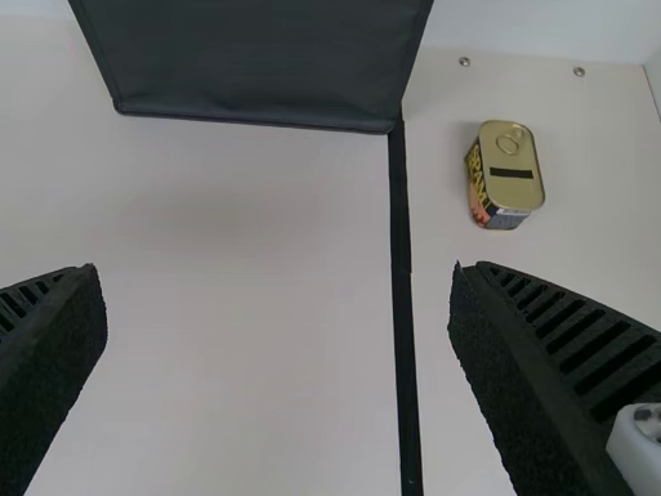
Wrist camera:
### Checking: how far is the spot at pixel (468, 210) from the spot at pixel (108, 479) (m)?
Approximately 0.396 m.

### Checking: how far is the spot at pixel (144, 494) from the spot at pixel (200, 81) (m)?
Approximately 0.361 m.

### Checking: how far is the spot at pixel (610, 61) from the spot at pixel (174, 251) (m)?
Approximately 0.557 m.

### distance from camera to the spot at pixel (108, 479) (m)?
Approximately 0.377 m.

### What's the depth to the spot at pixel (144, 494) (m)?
Approximately 0.375 m.

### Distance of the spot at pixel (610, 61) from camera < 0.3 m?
No.

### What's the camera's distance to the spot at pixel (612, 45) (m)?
Approximately 0.598 m.

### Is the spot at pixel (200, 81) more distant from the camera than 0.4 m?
Yes.

